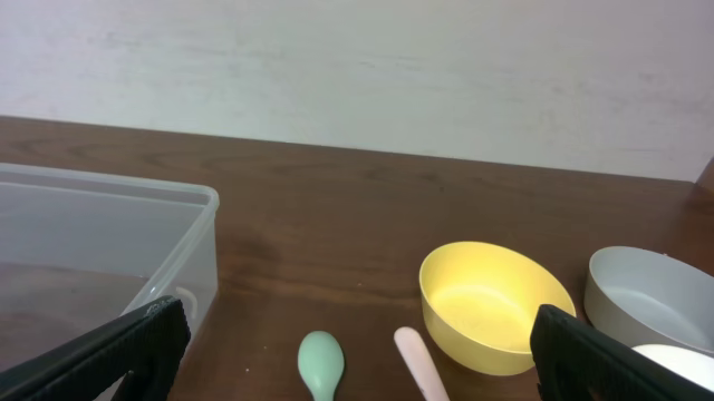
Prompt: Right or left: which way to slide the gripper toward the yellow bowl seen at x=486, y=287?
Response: right

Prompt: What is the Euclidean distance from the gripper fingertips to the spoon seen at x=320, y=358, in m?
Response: 0.190 m

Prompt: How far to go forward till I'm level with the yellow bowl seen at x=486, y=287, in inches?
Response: 8.2 in

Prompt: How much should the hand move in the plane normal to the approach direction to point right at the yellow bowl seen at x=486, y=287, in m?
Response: right 0.126 m, down 0.149 m

